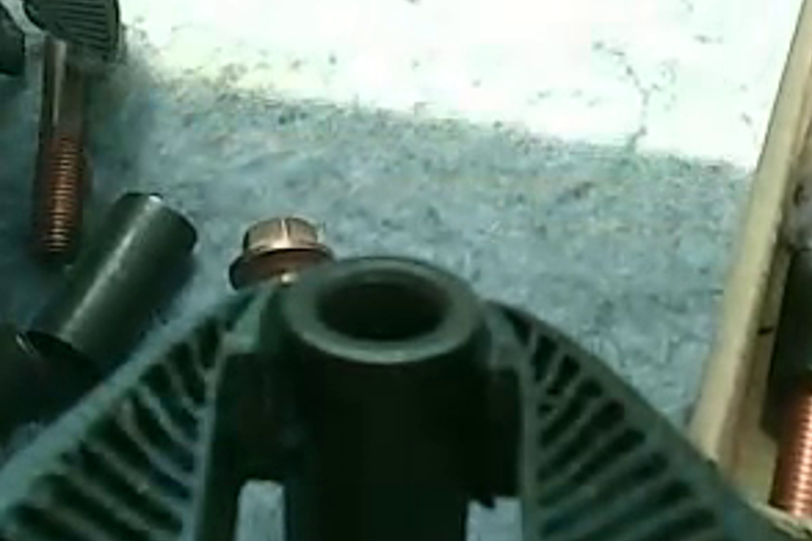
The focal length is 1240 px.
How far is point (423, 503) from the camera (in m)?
0.117
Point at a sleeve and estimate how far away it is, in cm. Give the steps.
Pixel: (374, 470)
Edges: (278, 468), (492, 444)
Apparent size = √((492 - 278)² + (468 - 444)²) = 215 px
True size ≈ 2.0 cm
Distance = focal length × true size / apparent size = 1240 × 2.0 / 215 = 11.5 cm
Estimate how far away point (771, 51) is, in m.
0.277
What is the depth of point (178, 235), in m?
0.246
